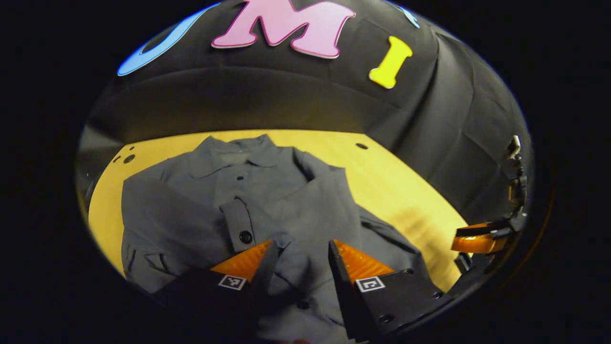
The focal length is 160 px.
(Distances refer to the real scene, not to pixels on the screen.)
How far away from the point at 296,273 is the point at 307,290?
30mm

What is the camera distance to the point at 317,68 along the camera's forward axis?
341 millimetres

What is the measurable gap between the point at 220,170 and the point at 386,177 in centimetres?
42.6

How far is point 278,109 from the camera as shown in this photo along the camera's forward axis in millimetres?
442

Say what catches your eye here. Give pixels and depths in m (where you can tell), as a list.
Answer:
- wooden table (405, 196): 0.352 m
- grey button-up shirt (267, 191): 0.272 m
- buttoned cuff (237, 223)

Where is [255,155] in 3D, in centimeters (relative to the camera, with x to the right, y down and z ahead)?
(-11.5, -4.9, 33.7)

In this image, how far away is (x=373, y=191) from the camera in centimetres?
33.9

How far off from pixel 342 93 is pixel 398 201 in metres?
0.419

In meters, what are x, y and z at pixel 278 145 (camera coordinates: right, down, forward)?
(-0.076, -0.093, 0.423)

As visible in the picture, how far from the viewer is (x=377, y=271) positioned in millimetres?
71

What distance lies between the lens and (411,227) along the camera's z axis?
0.876ft

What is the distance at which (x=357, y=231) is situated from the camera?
22.3 centimetres

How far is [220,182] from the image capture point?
0.249m

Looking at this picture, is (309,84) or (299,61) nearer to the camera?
(299,61)

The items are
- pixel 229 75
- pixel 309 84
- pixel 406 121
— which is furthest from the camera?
pixel 406 121

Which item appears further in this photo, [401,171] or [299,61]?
[401,171]

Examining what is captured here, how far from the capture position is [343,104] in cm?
48.4

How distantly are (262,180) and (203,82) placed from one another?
0.352m
